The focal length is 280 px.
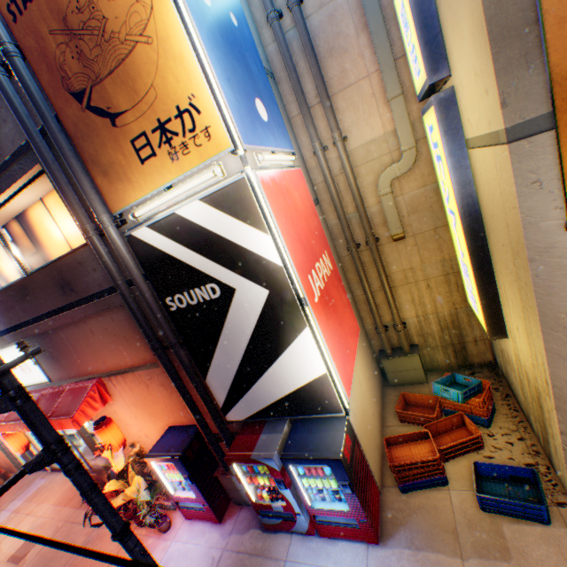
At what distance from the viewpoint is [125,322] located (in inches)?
263

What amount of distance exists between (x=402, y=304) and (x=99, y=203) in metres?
7.31

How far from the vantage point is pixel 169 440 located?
6.61 metres

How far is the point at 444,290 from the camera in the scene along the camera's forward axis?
23.9 ft

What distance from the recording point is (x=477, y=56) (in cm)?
316

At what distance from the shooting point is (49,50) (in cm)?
416

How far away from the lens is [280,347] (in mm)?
4906

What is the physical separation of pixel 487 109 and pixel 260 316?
407 cm

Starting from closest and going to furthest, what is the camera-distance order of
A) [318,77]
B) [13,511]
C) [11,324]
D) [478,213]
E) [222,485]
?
[478,213] < [318,77] < [222,485] < [11,324] < [13,511]

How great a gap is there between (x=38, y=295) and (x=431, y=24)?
9.48m

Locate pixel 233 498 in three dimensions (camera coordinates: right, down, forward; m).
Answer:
(-1.20, 5.14, 6.78)

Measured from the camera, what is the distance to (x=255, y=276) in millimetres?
4520

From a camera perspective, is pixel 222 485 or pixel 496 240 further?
pixel 222 485

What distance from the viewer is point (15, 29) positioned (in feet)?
13.8

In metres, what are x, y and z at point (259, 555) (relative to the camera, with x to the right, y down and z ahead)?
(-0.48, 5.37, 5.60)

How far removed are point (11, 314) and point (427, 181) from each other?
11.1m

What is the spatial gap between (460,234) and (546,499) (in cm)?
466

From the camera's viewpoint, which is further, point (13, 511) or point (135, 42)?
point (13, 511)

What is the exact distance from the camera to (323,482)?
5.02 meters

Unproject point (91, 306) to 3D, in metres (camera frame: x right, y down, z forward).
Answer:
(-4.33, 0.53, 6.41)

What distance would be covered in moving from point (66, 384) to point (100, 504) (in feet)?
17.0

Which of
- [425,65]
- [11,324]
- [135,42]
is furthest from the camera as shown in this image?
[11,324]

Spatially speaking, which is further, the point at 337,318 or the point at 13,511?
the point at 13,511
